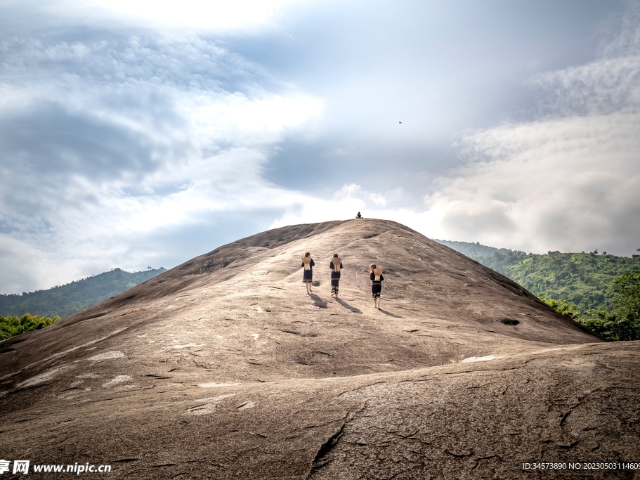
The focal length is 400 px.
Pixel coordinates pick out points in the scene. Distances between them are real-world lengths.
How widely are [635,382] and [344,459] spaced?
433 centimetres

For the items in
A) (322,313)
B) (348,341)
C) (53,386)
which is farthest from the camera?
(322,313)

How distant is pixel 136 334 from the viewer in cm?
1183

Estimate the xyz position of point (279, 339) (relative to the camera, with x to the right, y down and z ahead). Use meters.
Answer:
(-1.17, 2.91, 11.62)

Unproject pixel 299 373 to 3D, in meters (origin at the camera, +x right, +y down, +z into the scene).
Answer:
(-0.50, 3.28, 9.73)

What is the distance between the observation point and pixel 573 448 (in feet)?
15.2

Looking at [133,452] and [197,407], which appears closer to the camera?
[133,452]

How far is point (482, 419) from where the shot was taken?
210 inches

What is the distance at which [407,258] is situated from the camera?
23873 millimetres

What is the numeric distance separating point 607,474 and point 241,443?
4.32m

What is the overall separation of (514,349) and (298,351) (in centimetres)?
592

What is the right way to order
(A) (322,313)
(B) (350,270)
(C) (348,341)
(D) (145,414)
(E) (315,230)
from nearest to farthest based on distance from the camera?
(D) (145,414) → (C) (348,341) → (A) (322,313) → (B) (350,270) → (E) (315,230)

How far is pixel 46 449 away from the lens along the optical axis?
5615 mm

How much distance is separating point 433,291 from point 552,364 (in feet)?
43.2

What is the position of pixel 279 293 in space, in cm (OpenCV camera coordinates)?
(-167, 221, 1629)

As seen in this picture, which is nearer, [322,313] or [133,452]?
[133,452]

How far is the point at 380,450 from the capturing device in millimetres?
5004

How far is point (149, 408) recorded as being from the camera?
6718mm

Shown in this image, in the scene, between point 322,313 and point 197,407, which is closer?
point 197,407

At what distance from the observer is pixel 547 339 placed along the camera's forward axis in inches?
570

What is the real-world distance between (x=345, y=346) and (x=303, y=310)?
10.8ft

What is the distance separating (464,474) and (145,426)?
453cm

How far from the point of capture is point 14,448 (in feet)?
19.1
